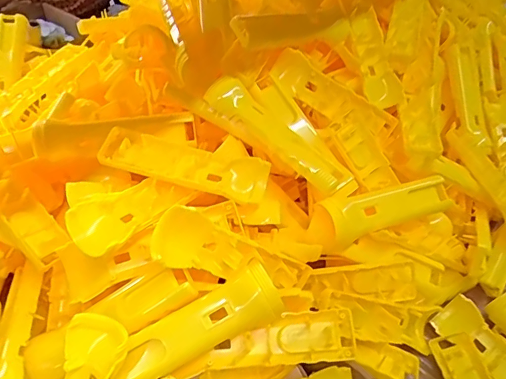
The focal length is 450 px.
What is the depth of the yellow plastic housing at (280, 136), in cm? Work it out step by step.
Endpoints: (213, 83), (346, 194)
Actual span ~ 18.4 cm
Span in the image = sqrt((346 - 213)**2 + (194 - 83)**2) = 173 px
Distance from the camera = focal length * actual span / span in the image = 450 * 18.4 / 173 = 47.9 cm
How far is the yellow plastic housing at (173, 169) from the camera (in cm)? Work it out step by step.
Endpoints: (100, 148), (267, 185)
Actual span ~ 16.8 cm
Span in the image = sqrt((267 - 100)**2 + (185 - 148)**2) = 171 px
Distance from the camera = focal length * actual span / span in the image = 450 * 16.8 / 171 = 44.2 cm
